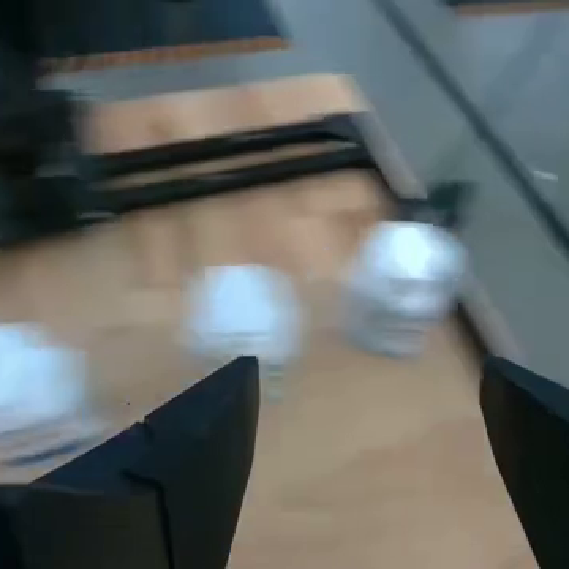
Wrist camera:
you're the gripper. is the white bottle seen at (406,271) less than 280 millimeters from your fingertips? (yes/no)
Yes.
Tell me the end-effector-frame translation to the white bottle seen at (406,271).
Right: 32 millimeters, down: 32 millimeters, forward: 163 millimeters.
